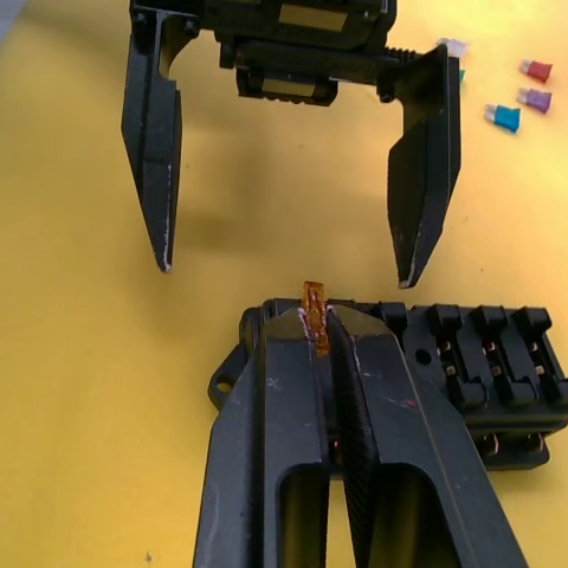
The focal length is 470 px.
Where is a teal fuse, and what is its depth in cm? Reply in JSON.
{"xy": [505, 117], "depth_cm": 25.3}
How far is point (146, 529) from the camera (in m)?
0.116
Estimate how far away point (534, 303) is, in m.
0.184
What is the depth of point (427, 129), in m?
0.143
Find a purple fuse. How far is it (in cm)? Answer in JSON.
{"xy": [531, 97], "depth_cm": 27.9}
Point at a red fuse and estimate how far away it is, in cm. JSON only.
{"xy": [537, 70], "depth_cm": 29.8}
